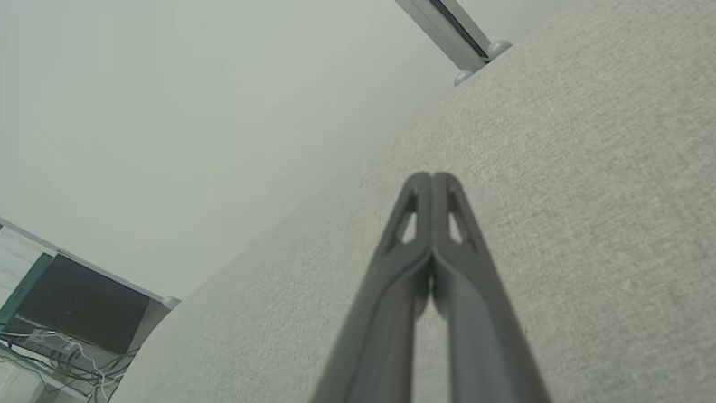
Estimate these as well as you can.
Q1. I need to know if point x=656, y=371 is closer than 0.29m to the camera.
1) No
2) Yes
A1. 2

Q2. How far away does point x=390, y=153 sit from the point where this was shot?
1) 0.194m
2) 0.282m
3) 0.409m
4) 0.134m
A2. 3

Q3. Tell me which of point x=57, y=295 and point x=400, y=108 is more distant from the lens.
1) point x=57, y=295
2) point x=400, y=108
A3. 1

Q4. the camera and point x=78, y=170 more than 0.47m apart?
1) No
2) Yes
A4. 2

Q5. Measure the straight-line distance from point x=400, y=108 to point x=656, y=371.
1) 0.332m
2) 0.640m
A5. 2

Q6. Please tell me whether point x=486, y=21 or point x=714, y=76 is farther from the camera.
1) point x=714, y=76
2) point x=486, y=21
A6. 2

